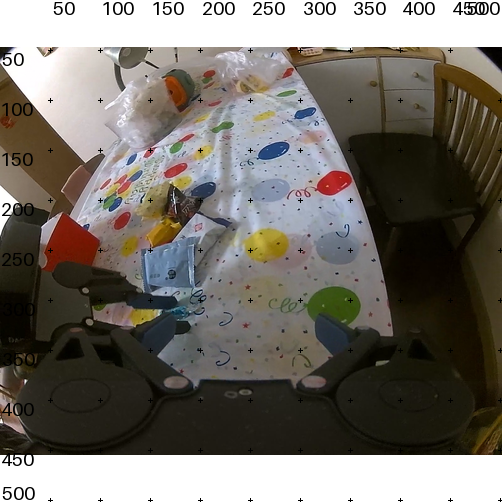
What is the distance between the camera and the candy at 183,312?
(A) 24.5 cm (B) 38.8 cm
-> (A) 24.5 cm
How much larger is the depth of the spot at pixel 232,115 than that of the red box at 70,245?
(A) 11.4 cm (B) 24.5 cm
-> (A) 11.4 cm
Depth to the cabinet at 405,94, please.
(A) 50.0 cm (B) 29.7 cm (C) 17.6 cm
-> (A) 50.0 cm
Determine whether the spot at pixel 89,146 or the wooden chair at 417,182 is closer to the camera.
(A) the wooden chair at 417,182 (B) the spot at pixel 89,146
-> (A) the wooden chair at 417,182
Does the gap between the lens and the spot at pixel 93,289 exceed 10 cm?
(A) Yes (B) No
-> (A) Yes
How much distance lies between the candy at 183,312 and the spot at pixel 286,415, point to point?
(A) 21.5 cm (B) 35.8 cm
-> (A) 21.5 cm
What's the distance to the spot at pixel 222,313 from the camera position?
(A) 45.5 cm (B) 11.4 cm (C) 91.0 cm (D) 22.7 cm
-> (D) 22.7 cm
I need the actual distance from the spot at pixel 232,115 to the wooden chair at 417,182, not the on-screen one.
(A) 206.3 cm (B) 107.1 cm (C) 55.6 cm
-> (C) 55.6 cm
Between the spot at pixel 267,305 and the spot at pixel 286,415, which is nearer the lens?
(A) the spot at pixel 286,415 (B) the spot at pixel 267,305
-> (A) the spot at pixel 286,415
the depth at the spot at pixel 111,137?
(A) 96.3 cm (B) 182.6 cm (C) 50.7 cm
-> (A) 96.3 cm
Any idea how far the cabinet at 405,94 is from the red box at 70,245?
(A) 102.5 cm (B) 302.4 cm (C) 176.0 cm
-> (A) 102.5 cm
